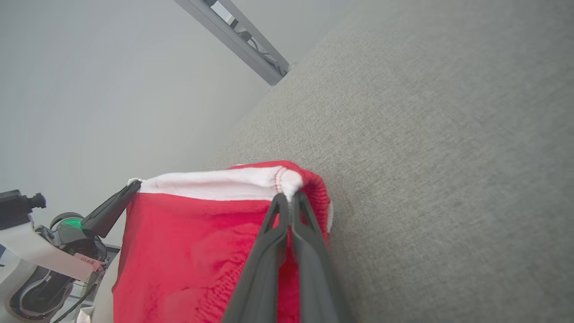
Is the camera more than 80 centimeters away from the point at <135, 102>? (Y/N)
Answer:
N.
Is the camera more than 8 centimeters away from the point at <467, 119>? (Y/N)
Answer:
Y.
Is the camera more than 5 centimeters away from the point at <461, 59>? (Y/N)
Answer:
Y.
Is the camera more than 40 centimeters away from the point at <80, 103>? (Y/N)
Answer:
Y.
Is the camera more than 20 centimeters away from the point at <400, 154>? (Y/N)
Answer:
N.
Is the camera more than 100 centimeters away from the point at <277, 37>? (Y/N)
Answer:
N.
